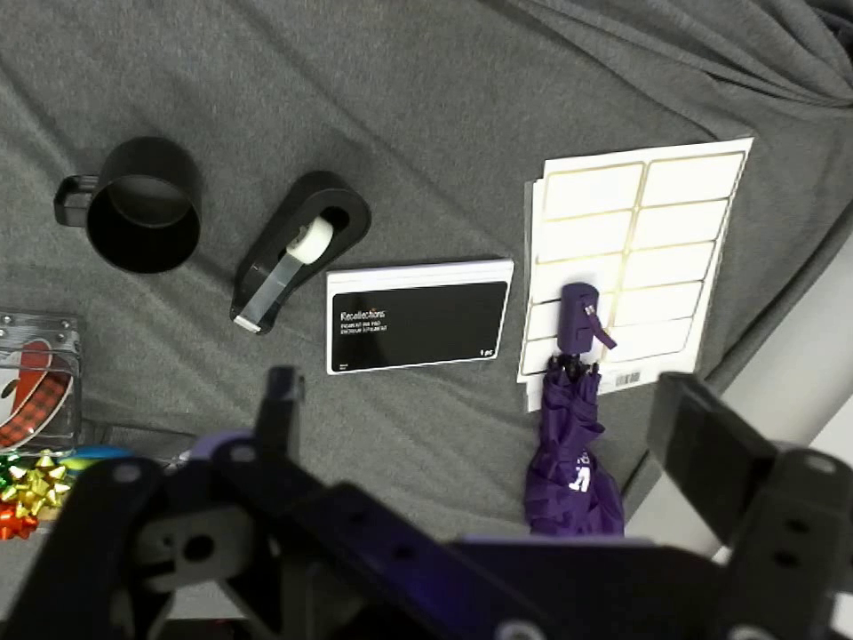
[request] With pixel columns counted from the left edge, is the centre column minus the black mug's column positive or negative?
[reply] Positive
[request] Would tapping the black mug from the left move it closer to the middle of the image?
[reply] Yes
